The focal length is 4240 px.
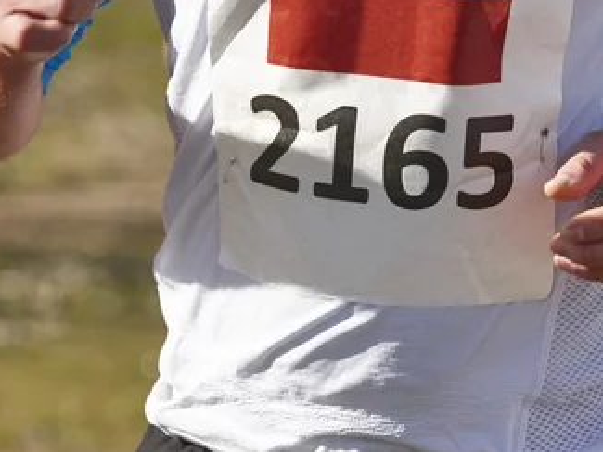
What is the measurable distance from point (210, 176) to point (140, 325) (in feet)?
25.9

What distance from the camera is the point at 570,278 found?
4.40 m

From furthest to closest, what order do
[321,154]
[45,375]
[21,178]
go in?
[21,178] > [45,375] > [321,154]

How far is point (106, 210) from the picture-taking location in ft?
48.3

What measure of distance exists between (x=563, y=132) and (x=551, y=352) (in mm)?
242

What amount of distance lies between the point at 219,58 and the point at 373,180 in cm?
23

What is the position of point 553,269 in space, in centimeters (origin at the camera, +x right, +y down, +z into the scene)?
(26, 4, 434)

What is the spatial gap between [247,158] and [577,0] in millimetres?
377

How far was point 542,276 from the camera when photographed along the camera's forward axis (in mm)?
4340

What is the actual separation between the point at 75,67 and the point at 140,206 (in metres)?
4.59

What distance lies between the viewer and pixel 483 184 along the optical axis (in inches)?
167

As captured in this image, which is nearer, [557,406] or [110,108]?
[557,406]

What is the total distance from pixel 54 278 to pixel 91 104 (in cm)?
473

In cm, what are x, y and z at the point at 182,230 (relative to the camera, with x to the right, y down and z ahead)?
(-13, 0, 456)

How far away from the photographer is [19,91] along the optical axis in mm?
4258

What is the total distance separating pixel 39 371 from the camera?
1148cm

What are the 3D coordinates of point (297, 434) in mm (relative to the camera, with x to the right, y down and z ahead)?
(-4, 217, 4403)

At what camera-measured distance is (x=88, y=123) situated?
17098mm

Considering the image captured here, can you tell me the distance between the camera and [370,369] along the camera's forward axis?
432 centimetres

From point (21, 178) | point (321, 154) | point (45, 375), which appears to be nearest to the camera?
point (321, 154)

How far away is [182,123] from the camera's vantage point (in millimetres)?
4502

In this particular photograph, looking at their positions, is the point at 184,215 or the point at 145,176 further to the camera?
the point at 145,176

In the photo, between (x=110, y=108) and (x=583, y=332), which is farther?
(x=110, y=108)
